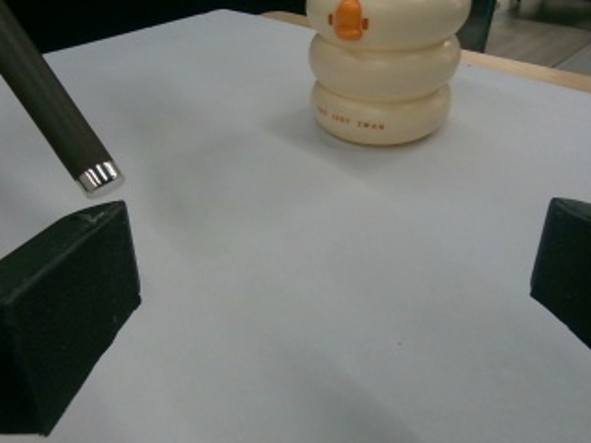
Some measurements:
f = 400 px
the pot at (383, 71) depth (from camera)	24 cm
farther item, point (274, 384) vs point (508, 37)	point (508, 37)
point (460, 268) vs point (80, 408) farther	point (460, 268)
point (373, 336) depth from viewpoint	17 cm
